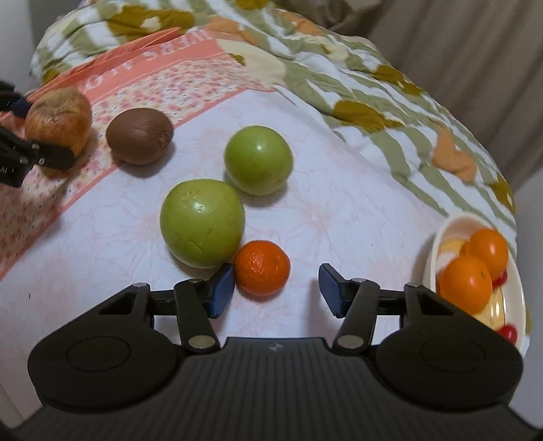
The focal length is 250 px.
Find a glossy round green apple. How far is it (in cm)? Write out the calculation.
Location: (202, 213)
Endpoints: (202, 179), (202, 267)
Size in the image = 267 - 179 = 88 px
Physical size ≈ 5.3 cm
Distance from the camera = focal length * physical size / size in the image = 250 * 5.3 / 88 = 15.1 cm
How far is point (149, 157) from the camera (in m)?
0.18
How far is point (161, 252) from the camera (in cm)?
16.5
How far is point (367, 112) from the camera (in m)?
0.62
